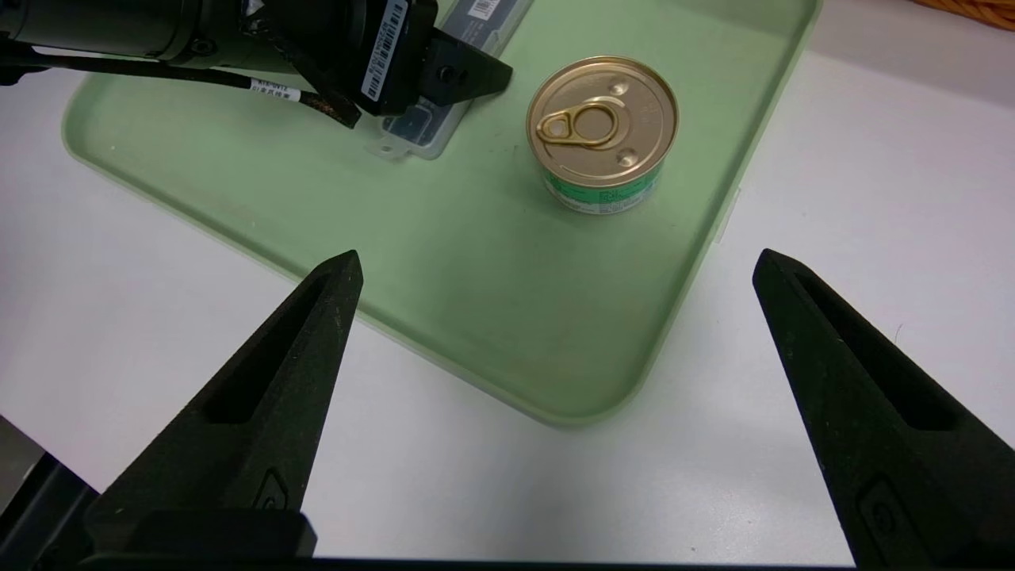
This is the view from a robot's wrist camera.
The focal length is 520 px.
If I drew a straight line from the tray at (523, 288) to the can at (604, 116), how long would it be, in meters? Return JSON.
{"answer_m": 0.087}
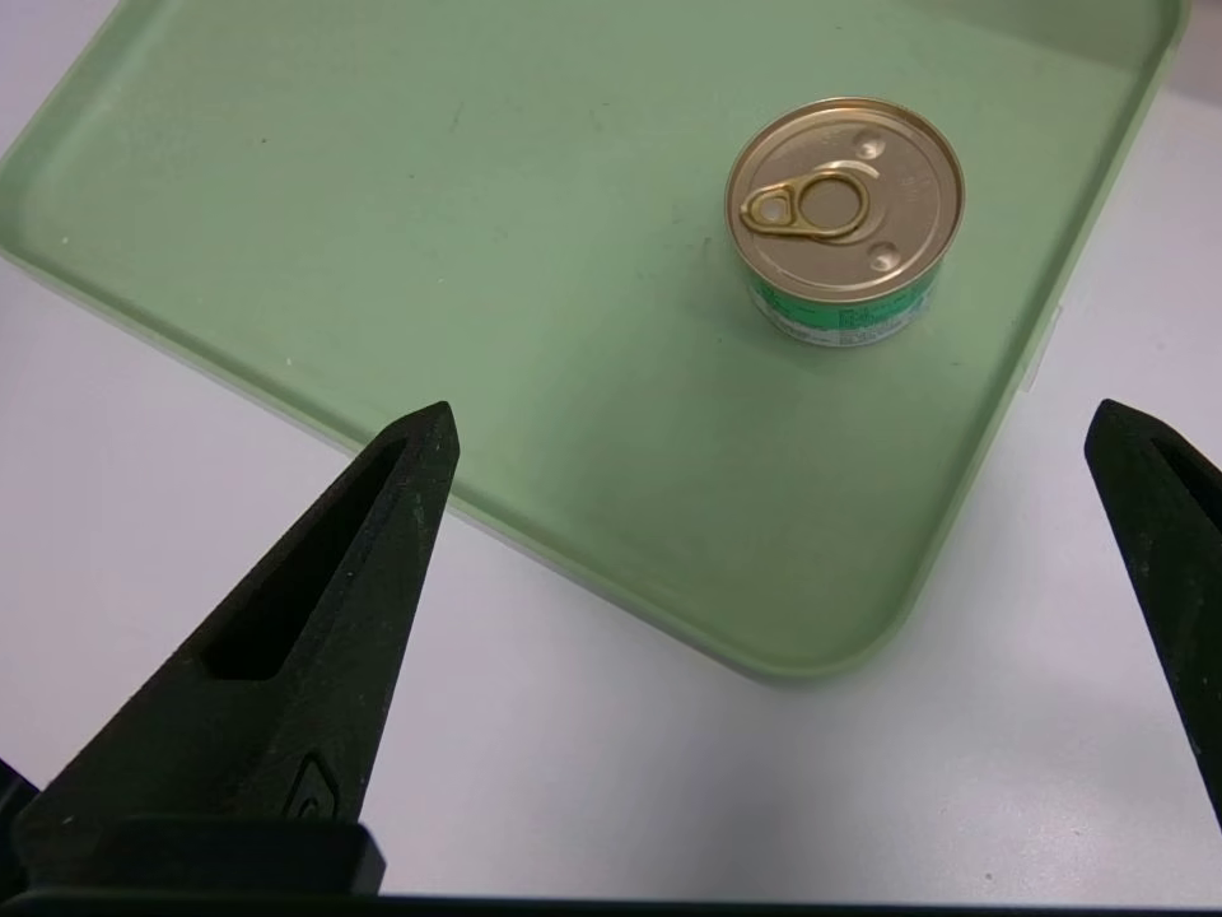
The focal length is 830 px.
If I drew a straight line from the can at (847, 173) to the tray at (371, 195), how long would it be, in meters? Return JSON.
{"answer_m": 0.177}
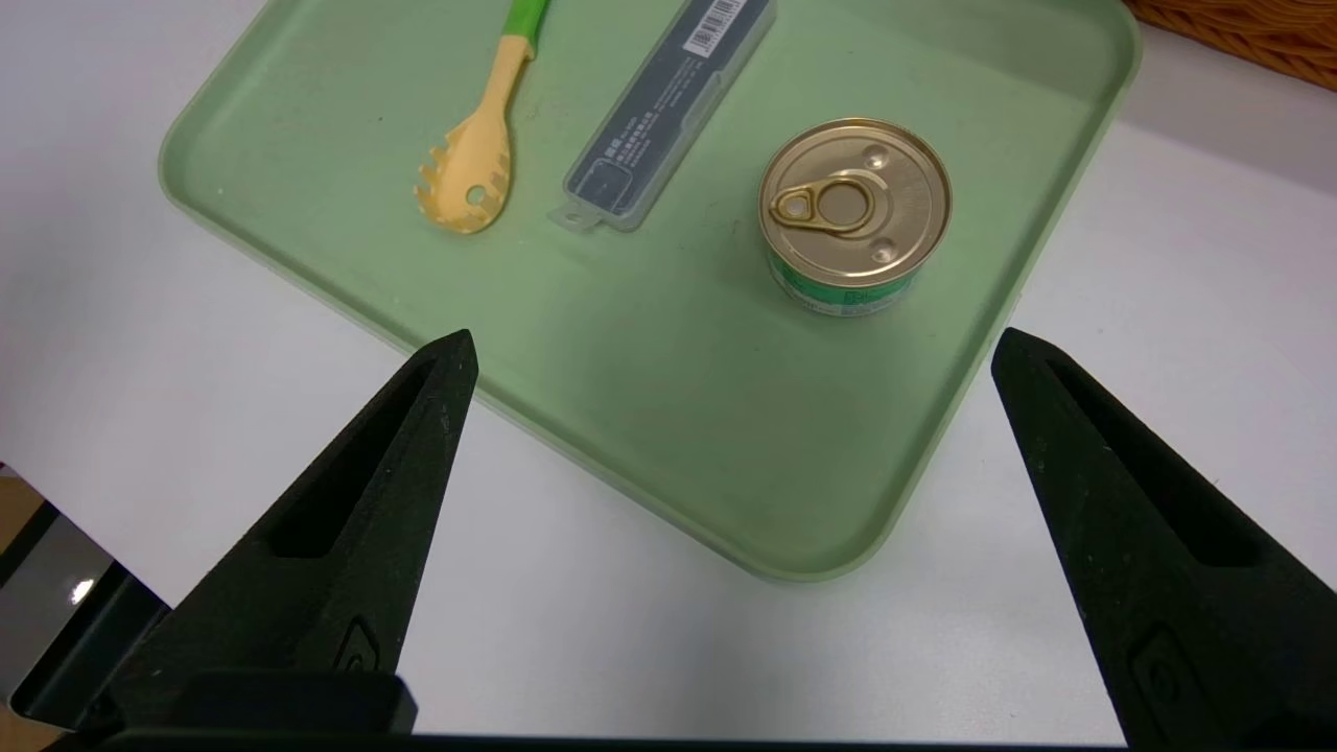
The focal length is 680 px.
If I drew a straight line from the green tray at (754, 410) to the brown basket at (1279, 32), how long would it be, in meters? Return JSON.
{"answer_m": 0.237}
